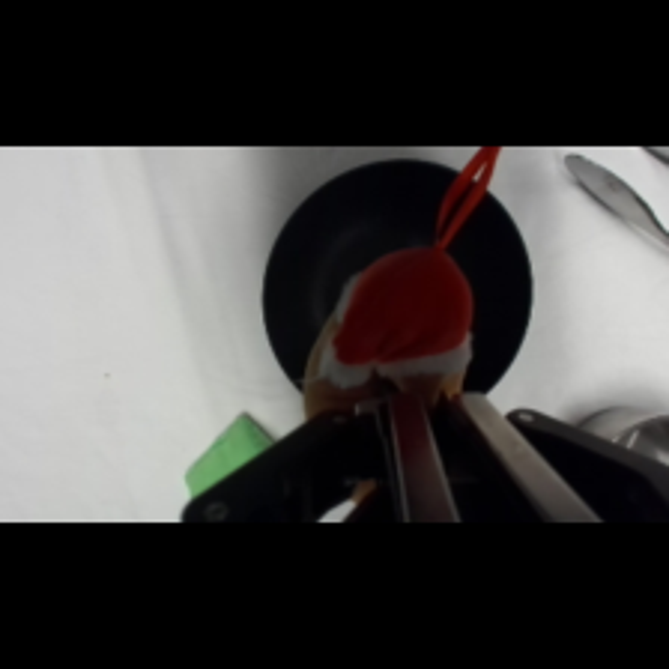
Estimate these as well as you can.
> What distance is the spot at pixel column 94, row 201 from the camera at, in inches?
11 in.
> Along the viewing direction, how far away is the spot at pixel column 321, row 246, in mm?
279 mm.
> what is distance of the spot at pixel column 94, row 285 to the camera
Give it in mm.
294 mm.
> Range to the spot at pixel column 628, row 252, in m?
0.29 m.
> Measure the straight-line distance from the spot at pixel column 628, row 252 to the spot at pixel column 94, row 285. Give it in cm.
43 cm.
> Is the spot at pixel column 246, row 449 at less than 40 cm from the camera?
Yes.
